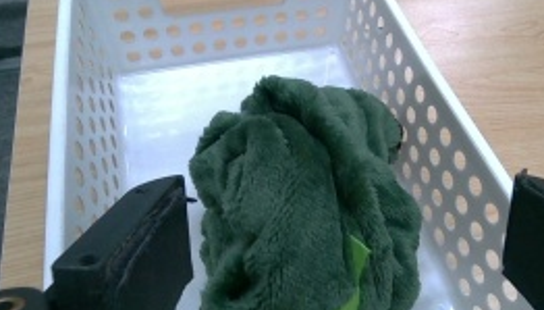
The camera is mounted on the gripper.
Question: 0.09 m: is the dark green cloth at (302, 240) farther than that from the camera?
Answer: Yes.

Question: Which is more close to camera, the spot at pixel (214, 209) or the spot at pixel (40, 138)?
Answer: The spot at pixel (214, 209), it seems.

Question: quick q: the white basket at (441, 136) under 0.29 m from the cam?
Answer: Yes.

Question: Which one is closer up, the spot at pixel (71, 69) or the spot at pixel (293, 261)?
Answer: The spot at pixel (293, 261), by the look of it.

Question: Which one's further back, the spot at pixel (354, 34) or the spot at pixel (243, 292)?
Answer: The spot at pixel (354, 34) is more distant.

